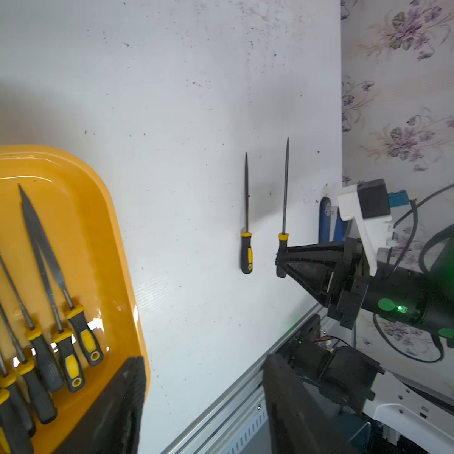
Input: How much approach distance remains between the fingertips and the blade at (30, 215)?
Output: about 14.0 cm
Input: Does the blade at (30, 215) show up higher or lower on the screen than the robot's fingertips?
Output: higher
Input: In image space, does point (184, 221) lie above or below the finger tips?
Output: above
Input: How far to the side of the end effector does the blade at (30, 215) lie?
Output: left 15.4 cm
